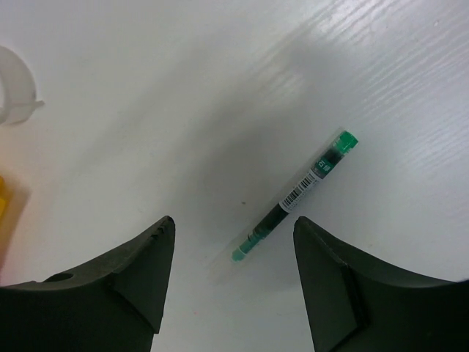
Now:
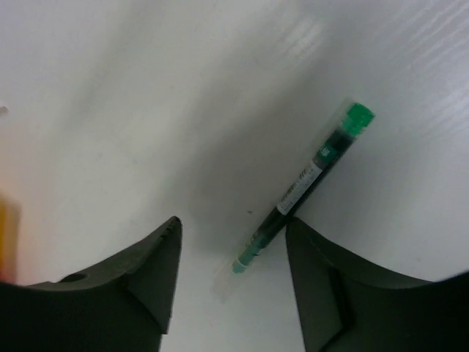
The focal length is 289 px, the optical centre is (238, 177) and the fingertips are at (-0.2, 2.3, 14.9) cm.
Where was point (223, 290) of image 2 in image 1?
[218, 276]
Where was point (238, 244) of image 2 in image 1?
[237, 234]
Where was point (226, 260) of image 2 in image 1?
[222, 247]
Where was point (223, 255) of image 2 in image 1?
[220, 243]
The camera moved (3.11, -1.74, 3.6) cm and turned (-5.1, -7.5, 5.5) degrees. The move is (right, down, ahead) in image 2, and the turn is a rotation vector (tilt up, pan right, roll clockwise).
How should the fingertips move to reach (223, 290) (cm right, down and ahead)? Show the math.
In image 1: (218, 276)
Lens distortion: small
Corrected for the turn = (218, 276) rotated by (5.1, 7.5, -5.5) degrees = (264, 248)
Parallax in y = 248 − 290 = -42 px
Pixels from centre = 248 − 177 = 71 px
Depth = (focal length × move down − pixels from centre × move ahead) ÷ parallax = (289 × (-1.74) − 71 × 3.6) ÷ (-42) = (-502.86 − 255.6) ÷ (-42) = -758.46 ÷ (-42) = 18.1 cm
Right of the camera = (x − centre x) × depth ÷ focal length = (223 − 238) × 18.1 ÷ 289 = -0.9 cm
Down from the camera = (y − centre y) × depth ÷ focal length = (290 − 177) × 18.1 ÷ 289 = 7.1 cm
Offset = (right, down, depth) − fingertips = (-0.9, 7.1, 18.1) − (-0.2, 2.3, 14.9) = (-0.7, 4.8, 3.2) cm
If I closed now, would that point be between the fingertips? no
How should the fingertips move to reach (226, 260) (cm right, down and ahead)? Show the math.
In image 1: (222, 247)
Lens distortion: small
Corrected for the turn = (222, 247) rotated by (5.1, 7.5, -5.5) degrees = (265, 220)
Parallax in y = 220 − 260 = -40 px
Pixels from centre = 220 − 177 = 43 px
Depth = (focal length × move down − pixels from centre × move ahead) ÷ parallax = (289 × (-1.74) − 43 × 3.6) ÷ (-40) = (-502.86 − 154.8) ÷ (-40) = -657.66 ÷ (-40) = 16.4 cm
Right of the camera = (x − centre x) × depth ÷ focal length = (226 − 238) × 16.4 ÷ 289 = -0.7 cm
Down from the camera = (y − centre y) × depth ÷ focal length = (260 − 177) × 16.4 ÷ 289 = 4.7 cm
Offset = (right, down, depth) − fingertips = (-0.7, 4.7, 16.4) − (-0.2, 2.3, 14.9) = (-0.5, 2.4, 1.5) cm
If I closed now, would that point be between the fingertips? no
